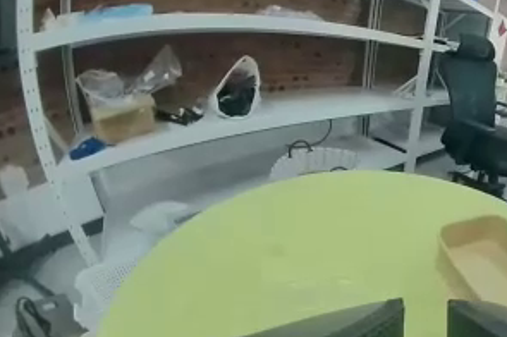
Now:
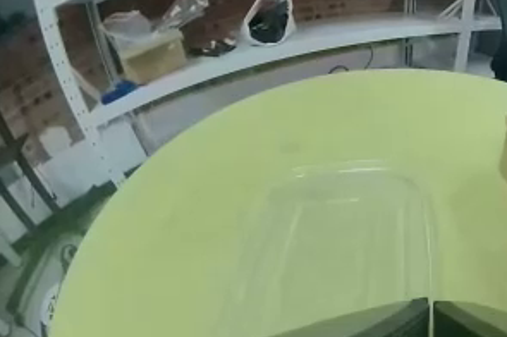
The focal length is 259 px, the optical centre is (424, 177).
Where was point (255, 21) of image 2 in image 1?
[223, 92]
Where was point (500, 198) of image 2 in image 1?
[436, 290]
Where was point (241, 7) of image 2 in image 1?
[210, 74]
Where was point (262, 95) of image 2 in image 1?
[243, 195]
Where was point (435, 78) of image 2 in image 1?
[389, 180]
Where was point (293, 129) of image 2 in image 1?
[275, 234]
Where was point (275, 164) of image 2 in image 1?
[266, 266]
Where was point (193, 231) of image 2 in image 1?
[207, 322]
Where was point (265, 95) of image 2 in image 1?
[247, 196]
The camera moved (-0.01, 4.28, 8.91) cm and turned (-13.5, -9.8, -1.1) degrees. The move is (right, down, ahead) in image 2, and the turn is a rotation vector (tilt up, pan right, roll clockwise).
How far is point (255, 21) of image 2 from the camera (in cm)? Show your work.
In image 1: (223, 92)
Lens distortion: too large to triangulate
Depth by eye ≈ 92.1 cm
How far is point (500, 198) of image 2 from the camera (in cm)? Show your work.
In image 1: (436, 290)
Lens distortion: too large to triangulate
Depth by eye ≈ 20.2 cm
